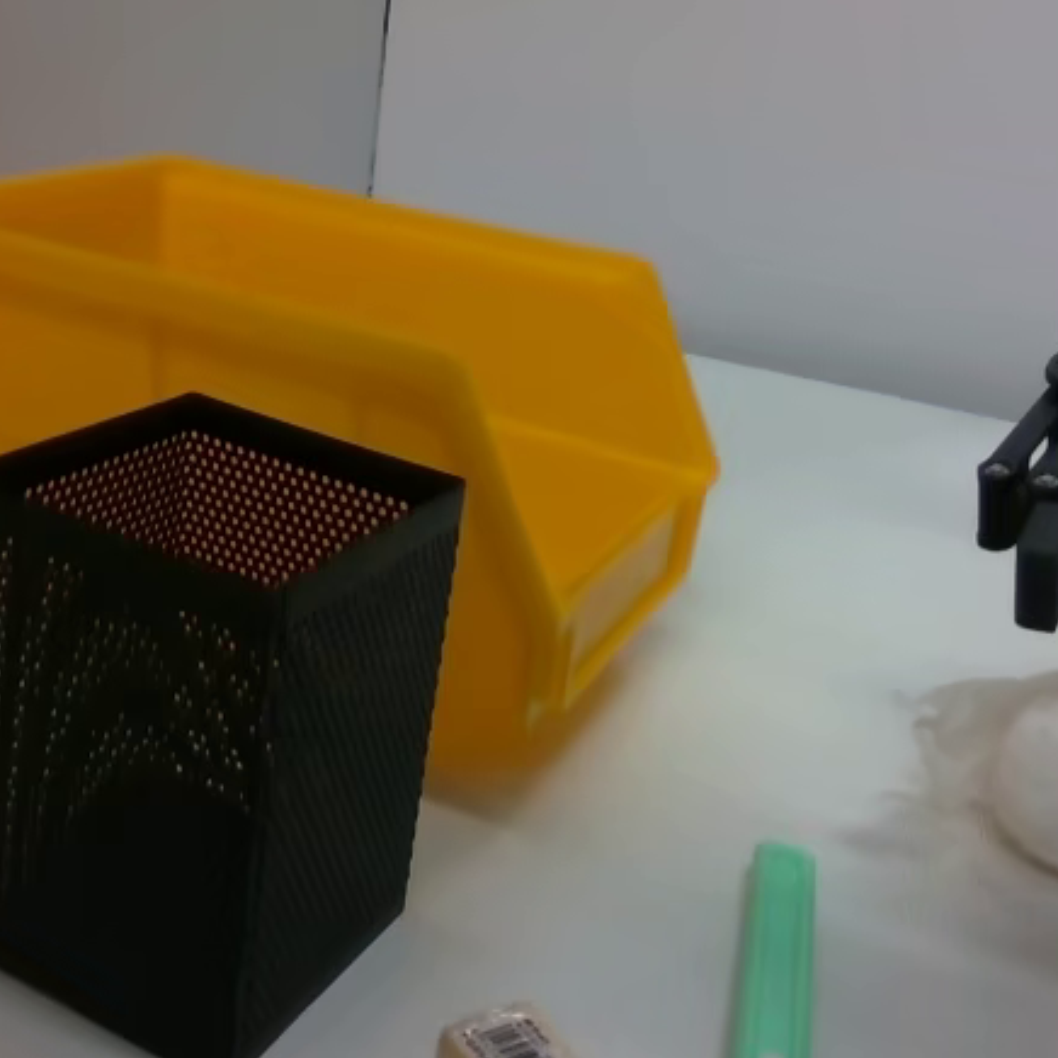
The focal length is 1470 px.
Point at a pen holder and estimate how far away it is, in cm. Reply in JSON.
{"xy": [207, 746], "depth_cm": 26.1}
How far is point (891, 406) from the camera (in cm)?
75.6
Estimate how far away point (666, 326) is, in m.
0.453
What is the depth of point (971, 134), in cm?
76.8
